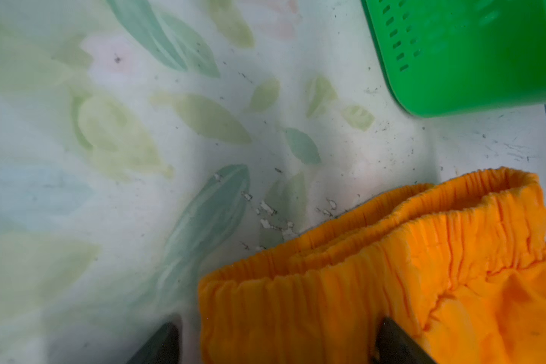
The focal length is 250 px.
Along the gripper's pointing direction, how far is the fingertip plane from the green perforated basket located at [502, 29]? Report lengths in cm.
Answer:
roughly 9 cm
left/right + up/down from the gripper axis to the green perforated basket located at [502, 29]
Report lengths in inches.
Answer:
right 5 in, up 4 in
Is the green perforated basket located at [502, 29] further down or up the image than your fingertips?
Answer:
up
